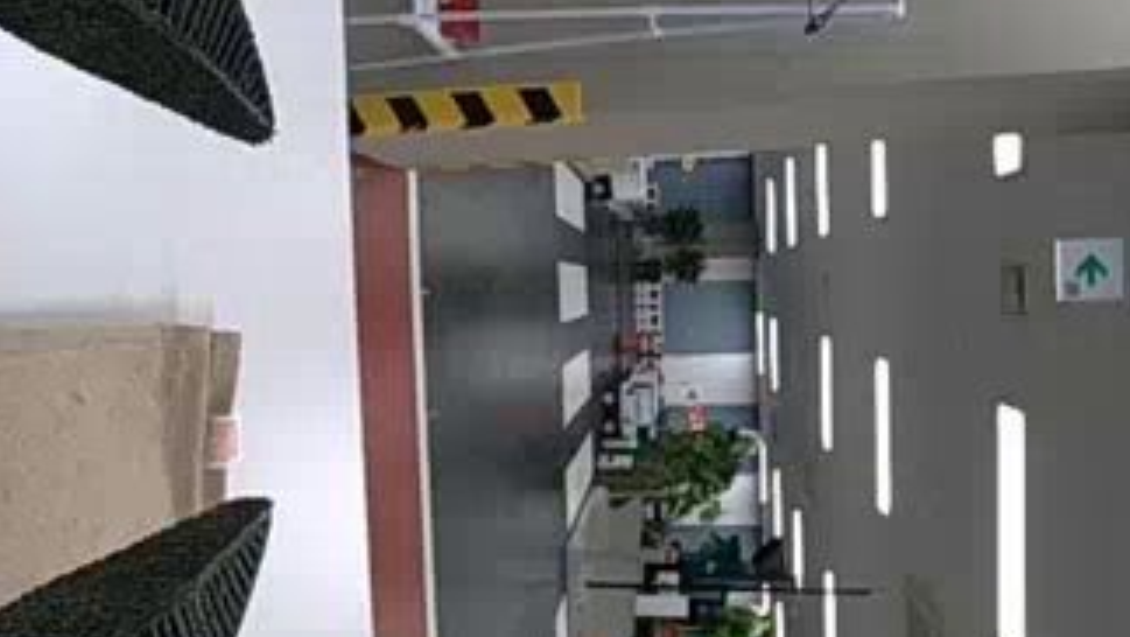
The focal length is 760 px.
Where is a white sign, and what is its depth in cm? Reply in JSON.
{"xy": [1089, 260], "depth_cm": 270.2}
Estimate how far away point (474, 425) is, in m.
3.889
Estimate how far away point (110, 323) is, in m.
0.336
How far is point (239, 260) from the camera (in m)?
0.433
